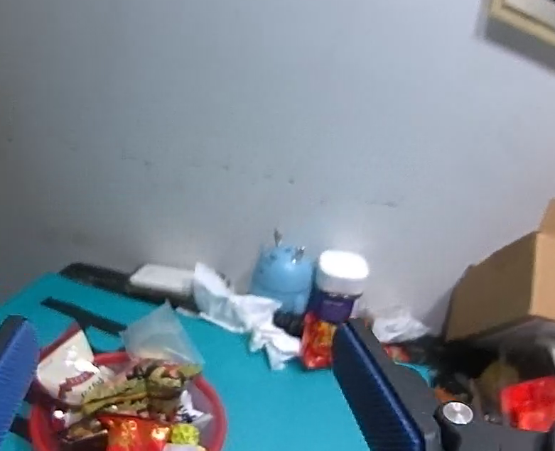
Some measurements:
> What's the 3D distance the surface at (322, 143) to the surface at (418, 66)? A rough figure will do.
~0.16 m.
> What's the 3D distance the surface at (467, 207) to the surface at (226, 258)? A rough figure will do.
~0.36 m.
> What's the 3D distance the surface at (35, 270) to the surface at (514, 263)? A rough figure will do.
~0.79 m.
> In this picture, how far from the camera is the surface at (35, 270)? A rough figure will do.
~0.74 m.
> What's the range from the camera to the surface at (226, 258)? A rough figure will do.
~0.66 m.
